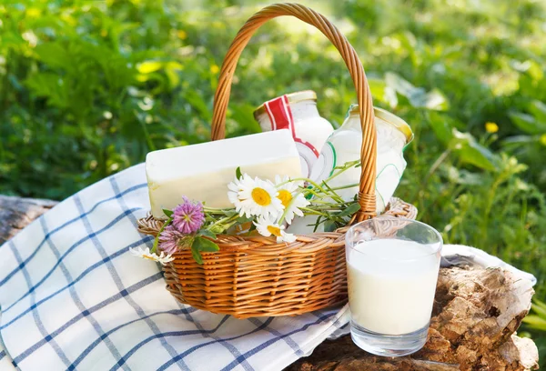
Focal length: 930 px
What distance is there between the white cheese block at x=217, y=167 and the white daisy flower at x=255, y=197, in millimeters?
It comes to 48 millimetres.
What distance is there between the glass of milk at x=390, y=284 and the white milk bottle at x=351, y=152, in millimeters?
It comes to 113 millimetres.
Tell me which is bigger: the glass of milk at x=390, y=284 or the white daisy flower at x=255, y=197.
That's the glass of milk.
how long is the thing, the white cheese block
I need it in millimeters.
Looks like 107 millimetres.
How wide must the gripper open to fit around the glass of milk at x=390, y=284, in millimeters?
60 millimetres wide.
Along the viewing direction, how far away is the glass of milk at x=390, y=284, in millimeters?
I'd estimate 630 millimetres.
